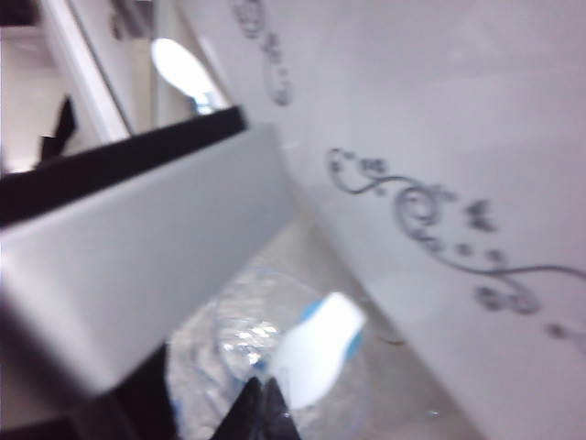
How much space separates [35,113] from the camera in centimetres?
116.9

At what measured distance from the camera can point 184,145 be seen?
6.6 cm

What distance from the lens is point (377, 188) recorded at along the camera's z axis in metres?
0.116

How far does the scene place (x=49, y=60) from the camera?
130.7 cm

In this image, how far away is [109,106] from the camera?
493 mm

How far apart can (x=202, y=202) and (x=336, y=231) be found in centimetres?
7.8

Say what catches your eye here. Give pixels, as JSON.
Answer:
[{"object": "cold water outlet", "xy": [320, 344]}]

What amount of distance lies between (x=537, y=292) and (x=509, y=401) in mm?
32

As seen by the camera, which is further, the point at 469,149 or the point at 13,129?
the point at 13,129

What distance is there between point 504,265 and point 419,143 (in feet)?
0.110

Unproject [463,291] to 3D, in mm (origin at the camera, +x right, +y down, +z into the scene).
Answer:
(41, 18, 103)

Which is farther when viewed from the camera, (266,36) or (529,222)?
(266,36)

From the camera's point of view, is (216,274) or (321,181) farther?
(321,181)

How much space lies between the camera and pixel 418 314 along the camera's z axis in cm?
11.8

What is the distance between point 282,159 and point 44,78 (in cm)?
145.1

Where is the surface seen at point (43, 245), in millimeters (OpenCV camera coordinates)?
(-25, 3, 41)

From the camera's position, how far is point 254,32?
146 millimetres

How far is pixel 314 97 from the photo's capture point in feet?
0.417
